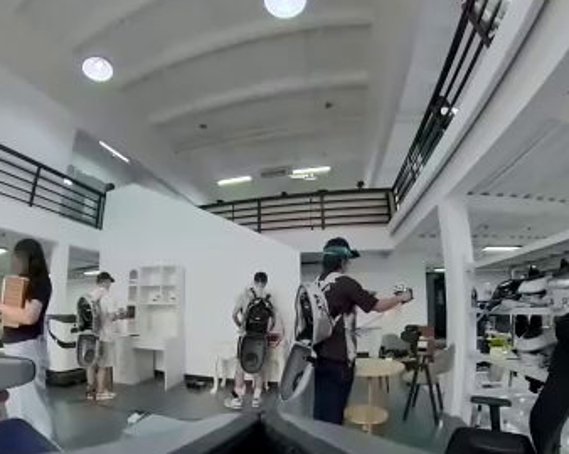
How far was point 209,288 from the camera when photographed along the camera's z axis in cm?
374.3

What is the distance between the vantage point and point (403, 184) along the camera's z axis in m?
4.879

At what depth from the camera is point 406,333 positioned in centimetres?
478.5

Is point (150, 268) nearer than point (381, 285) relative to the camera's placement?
Yes

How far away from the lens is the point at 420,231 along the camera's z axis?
13.271 ft

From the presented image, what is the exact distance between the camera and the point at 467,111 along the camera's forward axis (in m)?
1.847

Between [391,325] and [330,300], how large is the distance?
15.186ft

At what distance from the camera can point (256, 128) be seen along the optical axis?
282.29 inches

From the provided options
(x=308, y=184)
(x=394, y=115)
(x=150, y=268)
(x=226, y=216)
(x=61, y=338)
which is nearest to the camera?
(x=61, y=338)

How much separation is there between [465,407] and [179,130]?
8331 millimetres

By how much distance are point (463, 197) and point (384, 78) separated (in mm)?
3490

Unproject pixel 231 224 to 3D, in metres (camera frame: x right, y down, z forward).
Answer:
(-0.829, -0.053, 3.984)

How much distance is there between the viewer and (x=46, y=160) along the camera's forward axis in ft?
12.200

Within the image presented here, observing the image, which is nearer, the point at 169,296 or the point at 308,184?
the point at 169,296

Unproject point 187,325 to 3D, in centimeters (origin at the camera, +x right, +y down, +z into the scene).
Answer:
(-154.2, 152.5, 363.3)

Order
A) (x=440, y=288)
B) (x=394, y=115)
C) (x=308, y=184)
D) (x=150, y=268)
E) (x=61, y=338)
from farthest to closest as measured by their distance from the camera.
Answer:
(x=308, y=184) > (x=440, y=288) > (x=394, y=115) > (x=150, y=268) > (x=61, y=338)

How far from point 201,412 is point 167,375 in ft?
3.574

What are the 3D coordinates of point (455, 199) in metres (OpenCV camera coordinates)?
(1.906, -0.380, 2.657)

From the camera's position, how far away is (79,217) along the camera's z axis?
14.915 ft

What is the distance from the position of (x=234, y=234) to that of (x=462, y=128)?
10.340 feet

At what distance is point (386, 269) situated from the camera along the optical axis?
581.9cm

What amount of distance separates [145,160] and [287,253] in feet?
16.617

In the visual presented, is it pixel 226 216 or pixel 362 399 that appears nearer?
pixel 362 399
